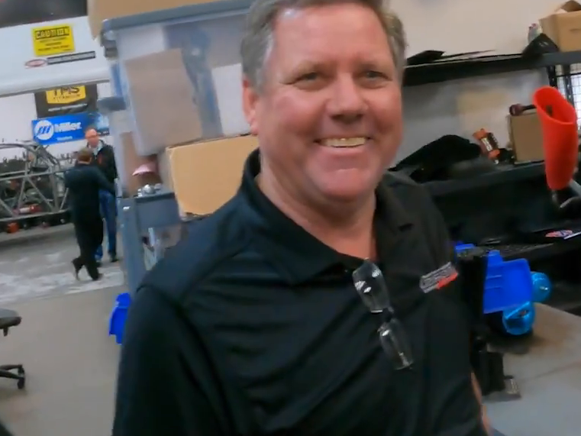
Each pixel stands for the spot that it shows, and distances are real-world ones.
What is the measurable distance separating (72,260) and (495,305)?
646 cm

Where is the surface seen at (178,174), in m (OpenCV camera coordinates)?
(-0.41, -0.16, 2.53)

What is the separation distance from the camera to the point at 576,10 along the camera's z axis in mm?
4751

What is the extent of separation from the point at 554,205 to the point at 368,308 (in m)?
3.56

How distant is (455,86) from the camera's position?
4677 mm

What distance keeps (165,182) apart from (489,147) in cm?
220

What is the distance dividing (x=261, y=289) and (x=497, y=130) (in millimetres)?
4030

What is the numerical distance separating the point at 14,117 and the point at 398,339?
12.6 metres

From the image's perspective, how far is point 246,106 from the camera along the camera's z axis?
4.52ft

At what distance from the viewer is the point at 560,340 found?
257 centimetres

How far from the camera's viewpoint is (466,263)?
180cm

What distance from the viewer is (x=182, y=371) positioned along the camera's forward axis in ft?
3.59

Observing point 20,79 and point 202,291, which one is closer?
point 202,291

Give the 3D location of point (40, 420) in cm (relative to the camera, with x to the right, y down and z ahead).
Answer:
(-137, 109, 387)

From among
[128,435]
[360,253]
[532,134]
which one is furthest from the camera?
[532,134]

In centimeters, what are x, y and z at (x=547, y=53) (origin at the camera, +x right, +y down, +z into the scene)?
(155, -102, 438)

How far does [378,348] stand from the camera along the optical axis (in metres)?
1.19

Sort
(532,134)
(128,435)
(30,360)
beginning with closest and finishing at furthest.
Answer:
(128,435)
(532,134)
(30,360)

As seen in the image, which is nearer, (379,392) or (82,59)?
(379,392)

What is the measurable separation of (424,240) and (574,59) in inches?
139

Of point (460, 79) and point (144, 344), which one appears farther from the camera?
point (460, 79)

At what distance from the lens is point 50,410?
399cm

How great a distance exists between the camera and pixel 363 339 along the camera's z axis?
1.19 metres
